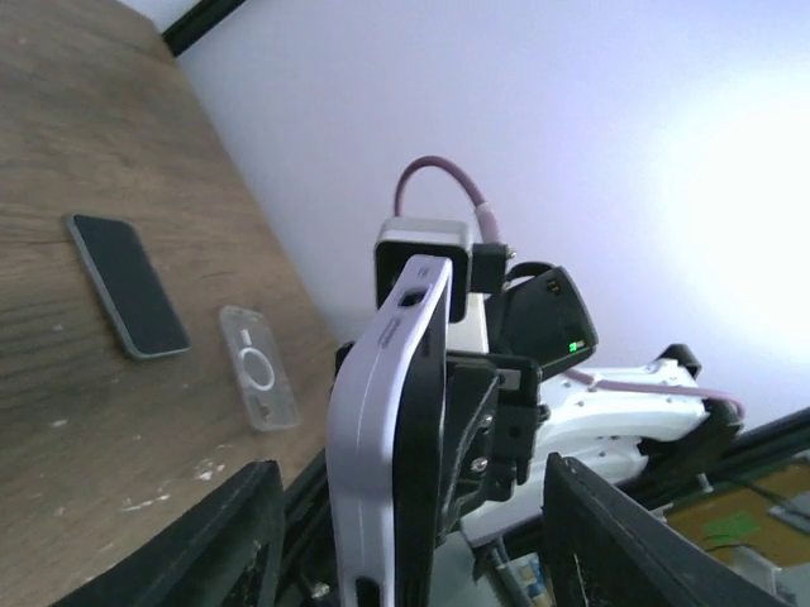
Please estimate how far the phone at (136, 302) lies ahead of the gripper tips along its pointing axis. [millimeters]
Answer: About 337 millimeters.
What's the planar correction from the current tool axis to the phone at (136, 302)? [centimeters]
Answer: 25.1 centimeters to the left, 11.3 centimeters down.
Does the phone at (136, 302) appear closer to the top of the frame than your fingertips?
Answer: Yes.
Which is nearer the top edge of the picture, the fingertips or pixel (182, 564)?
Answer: The fingertips.
